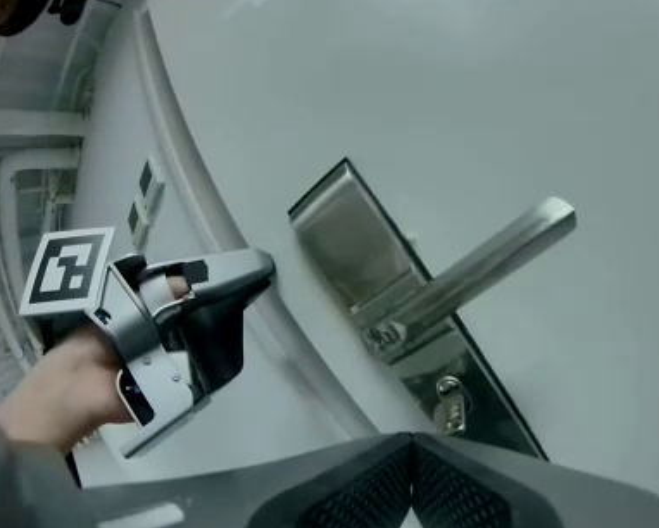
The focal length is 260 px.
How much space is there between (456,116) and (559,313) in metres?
0.16

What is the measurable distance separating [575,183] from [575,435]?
20.8 centimetres

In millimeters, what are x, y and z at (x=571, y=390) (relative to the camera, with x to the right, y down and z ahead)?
(180, 95, 125)

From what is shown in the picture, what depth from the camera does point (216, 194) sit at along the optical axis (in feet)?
1.24

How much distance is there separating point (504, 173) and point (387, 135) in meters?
0.09

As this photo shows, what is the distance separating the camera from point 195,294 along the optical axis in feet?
0.64

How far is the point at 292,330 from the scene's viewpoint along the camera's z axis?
279 millimetres

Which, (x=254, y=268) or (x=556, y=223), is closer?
(x=556, y=223)

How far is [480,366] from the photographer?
0.15 metres

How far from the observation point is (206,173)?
1.272 feet

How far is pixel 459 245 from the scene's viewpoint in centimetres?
16.7

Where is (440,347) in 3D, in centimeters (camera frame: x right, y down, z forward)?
(7.6, 5.9, 16.4)

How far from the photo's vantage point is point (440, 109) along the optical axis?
0.548 ft

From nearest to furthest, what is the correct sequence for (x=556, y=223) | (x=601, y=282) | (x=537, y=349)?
(x=556, y=223)
(x=601, y=282)
(x=537, y=349)

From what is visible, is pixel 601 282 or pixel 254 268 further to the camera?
pixel 254 268

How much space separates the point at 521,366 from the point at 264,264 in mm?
232

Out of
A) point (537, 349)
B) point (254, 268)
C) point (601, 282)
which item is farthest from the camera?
point (254, 268)

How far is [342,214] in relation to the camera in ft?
0.68

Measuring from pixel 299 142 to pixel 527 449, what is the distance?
0.33 metres

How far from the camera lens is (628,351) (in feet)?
0.33

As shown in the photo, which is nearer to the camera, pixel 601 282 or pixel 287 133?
pixel 601 282

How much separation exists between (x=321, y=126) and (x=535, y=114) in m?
0.17

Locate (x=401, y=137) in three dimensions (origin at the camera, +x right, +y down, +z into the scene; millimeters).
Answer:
(48, -96, 184)
